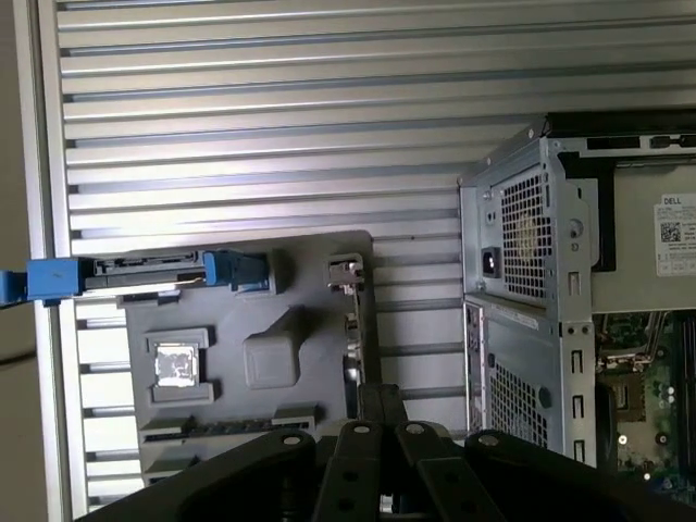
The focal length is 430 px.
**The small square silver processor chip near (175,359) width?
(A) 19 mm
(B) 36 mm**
B

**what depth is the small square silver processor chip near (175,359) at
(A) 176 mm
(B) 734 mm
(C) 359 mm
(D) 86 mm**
C

